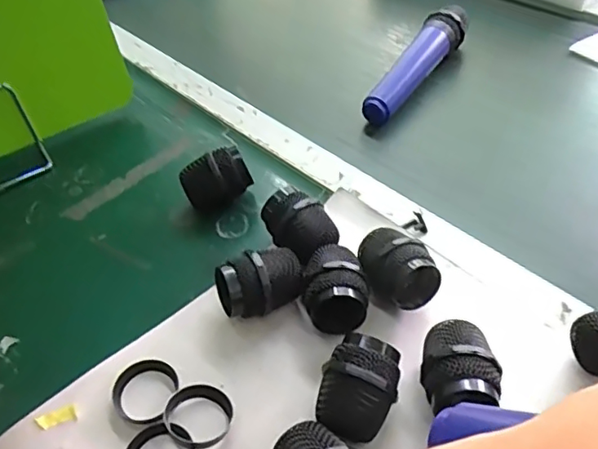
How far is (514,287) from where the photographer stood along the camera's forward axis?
43.4 cm

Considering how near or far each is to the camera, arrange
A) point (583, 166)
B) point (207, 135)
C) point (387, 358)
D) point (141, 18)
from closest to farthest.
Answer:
point (387, 358) → point (583, 166) → point (207, 135) → point (141, 18)

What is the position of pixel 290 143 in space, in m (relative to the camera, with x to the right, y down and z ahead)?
(-0.009, -0.083, 0.577)

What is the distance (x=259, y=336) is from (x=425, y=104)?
33.9cm

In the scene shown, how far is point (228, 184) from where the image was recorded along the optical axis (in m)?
0.489

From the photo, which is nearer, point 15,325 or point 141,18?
point 15,325

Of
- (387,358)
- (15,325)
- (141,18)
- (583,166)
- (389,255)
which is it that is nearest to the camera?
(387,358)

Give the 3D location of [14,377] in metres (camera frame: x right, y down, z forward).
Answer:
(-0.213, 0.114, 0.423)

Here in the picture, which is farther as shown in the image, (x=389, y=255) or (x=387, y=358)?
(x=389, y=255)

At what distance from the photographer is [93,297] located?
18.21 inches

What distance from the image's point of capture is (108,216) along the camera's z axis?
0.524m

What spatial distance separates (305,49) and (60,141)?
16.92 inches

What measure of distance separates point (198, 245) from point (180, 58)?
51.5 centimetres

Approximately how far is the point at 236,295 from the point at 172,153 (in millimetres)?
230

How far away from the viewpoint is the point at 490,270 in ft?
1.463

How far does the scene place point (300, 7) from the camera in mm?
920

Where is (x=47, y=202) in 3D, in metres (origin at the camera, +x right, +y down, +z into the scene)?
(-0.249, -0.022, 0.562)

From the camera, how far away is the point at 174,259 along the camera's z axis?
47.7 centimetres

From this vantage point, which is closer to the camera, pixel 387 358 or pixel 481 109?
pixel 387 358

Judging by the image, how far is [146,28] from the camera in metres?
0.868

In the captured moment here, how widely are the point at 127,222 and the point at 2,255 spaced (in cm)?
11.8

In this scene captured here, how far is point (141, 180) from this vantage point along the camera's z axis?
548 millimetres

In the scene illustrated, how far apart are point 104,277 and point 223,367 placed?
0.142 metres
